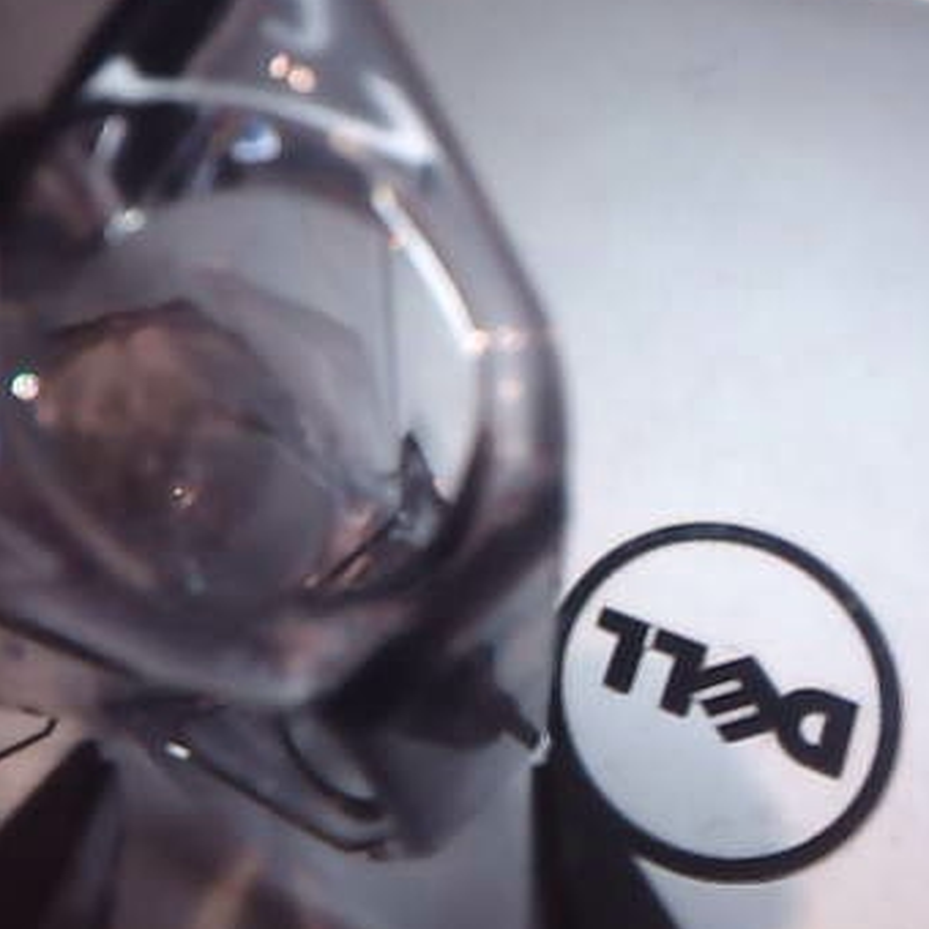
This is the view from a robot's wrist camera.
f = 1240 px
Does the round logo appear on the right-hand side relative to the gripper?
Yes.
how far do the fingers have to go forward to get to the round logo
Round it.
0.04 m.
